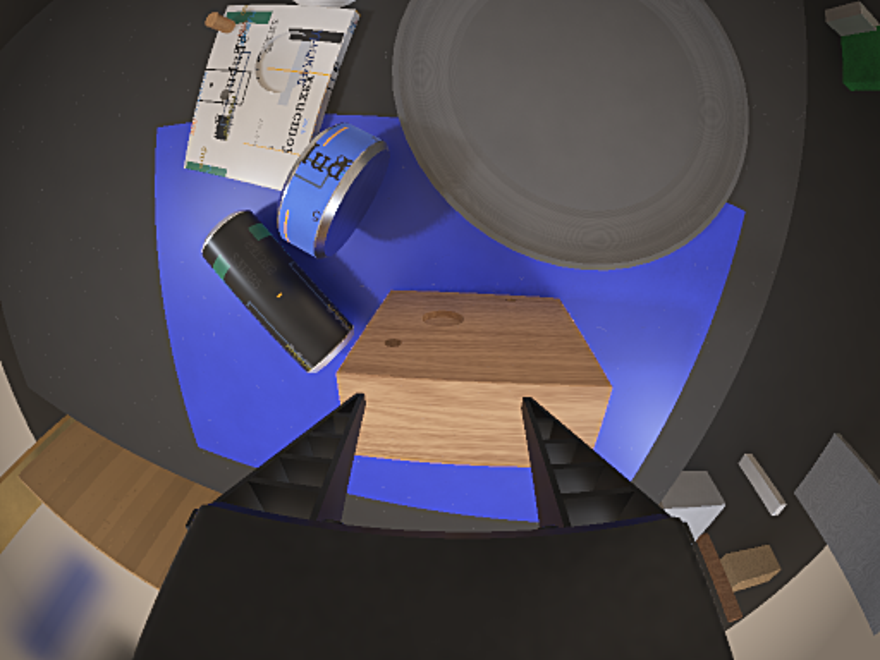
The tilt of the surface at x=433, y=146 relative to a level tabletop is 25°.
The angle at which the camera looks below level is 65°.
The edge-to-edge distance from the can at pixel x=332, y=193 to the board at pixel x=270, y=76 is 20 millimetres.
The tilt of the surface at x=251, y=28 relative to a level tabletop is 0°.
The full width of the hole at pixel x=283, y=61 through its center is 52 millimetres.
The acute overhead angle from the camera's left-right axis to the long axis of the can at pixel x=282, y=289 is 50°.
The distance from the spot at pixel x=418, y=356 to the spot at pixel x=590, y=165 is 180 millimetres.
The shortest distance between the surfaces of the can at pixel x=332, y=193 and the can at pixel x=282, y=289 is 25 millimetres.
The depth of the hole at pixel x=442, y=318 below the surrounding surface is 5 millimetres.
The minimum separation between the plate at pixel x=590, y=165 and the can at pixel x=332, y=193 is 14 millimetres.
